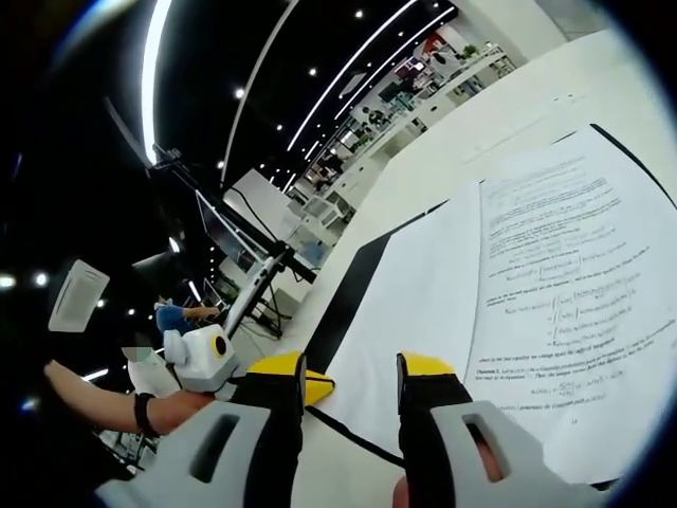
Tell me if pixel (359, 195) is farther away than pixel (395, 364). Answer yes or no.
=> Yes.
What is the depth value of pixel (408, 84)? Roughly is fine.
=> I'd say 3.5 m.
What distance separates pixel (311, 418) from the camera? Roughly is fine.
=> Looks like 0.2 m.
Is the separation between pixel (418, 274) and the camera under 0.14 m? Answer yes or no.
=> No.
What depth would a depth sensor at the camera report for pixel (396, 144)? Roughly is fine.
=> It's about 2.8 m away.
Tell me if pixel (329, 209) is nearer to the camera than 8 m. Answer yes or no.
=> Yes.
